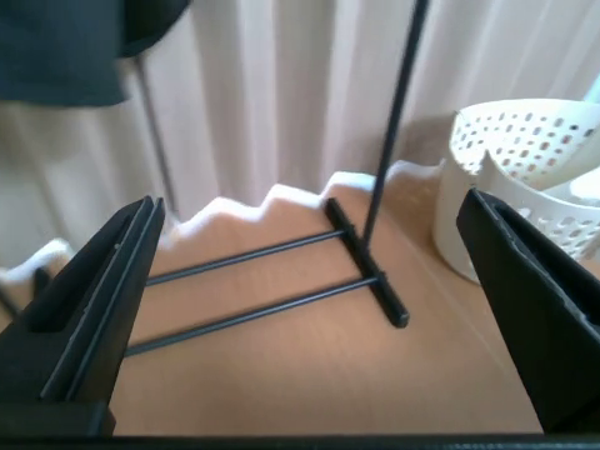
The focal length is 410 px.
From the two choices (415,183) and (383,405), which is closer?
(383,405)

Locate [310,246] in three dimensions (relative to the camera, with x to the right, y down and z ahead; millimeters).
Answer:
(25, 57, 1064)

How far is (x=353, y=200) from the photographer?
1189 millimetres

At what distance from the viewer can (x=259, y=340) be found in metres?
0.872

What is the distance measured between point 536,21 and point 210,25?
819mm

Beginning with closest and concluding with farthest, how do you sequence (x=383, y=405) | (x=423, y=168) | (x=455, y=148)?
(x=383, y=405) → (x=455, y=148) → (x=423, y=168)

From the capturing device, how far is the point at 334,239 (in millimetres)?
1084

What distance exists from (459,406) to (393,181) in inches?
26.41

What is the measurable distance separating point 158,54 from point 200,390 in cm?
63.6

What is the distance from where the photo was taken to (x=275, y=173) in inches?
44.12

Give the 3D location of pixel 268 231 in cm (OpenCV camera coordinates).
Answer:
(-8.8, 1.8, 109.3)

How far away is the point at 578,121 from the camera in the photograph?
984mm

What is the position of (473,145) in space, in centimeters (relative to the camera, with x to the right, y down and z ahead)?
(42.4, -19.6, 102.5)

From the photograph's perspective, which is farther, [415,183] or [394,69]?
[415,183]

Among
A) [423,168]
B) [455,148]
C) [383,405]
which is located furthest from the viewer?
[423,168]

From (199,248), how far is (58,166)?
0.387 metres

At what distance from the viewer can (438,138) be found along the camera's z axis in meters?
1.209

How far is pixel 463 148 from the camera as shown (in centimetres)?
102.5

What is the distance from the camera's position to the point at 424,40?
955 mm

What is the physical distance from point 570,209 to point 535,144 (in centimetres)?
38.0

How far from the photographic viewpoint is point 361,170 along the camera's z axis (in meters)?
1.219

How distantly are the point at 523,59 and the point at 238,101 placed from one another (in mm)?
791
